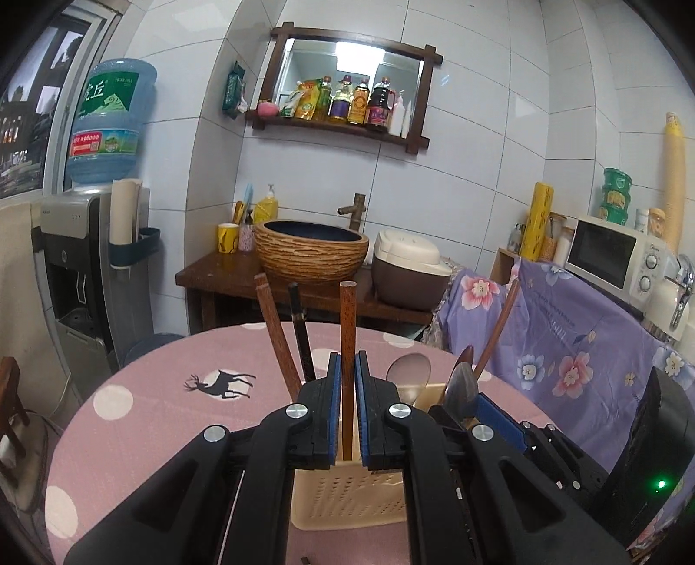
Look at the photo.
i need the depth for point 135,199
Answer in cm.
Its depth is about 49.1 cm.
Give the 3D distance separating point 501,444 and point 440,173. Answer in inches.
My estimate is 47.9 in.
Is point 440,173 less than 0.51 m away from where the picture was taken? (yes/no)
no
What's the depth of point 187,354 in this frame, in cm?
39.1 cm.
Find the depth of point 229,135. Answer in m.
About 0.829 m from the camera.
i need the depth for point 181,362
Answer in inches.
Estimated at 14.6 in.
